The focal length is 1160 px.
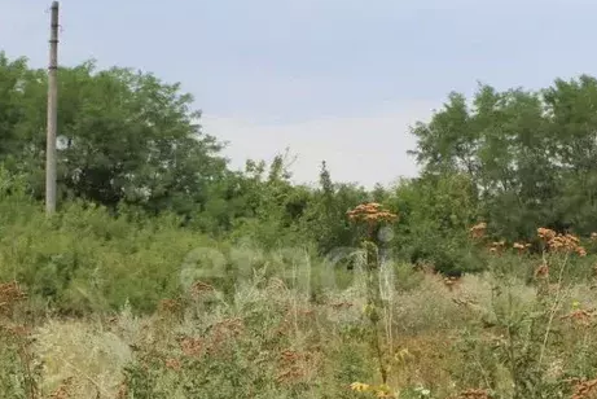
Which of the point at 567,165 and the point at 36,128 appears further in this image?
the point at 567,165

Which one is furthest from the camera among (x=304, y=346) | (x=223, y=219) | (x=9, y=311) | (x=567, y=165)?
(x=567, y=165)

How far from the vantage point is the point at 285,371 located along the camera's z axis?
16.5 ft

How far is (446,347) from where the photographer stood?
7127mm

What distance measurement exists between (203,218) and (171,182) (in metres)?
5.24

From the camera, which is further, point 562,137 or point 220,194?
point 562,137

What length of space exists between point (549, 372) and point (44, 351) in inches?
175

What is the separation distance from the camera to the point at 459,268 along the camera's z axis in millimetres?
20096

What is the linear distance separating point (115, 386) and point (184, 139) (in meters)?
27.6

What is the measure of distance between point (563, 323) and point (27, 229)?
47.0 feet

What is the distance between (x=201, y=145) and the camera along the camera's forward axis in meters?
33.2

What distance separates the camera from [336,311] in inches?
300

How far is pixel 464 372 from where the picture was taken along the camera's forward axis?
5.42 metres

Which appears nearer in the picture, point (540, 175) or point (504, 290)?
point (504, 290)

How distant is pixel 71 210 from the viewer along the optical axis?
73.2ft

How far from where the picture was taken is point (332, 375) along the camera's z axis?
5.25 meters

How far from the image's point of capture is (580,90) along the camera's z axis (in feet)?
152

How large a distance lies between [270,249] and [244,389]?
14.7 meters

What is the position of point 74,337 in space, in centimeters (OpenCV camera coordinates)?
(-169, 104, 872)

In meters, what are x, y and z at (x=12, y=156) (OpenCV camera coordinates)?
(-8.03, -1.21, 32.68)

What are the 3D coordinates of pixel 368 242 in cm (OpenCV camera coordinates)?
(29, 18, 477)

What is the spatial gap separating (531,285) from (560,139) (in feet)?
136

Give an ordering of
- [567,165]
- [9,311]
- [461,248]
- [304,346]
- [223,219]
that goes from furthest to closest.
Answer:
1. [567,165]
2. [223,219]
3. [461,248]
4. [304,346]
5. [9,311]
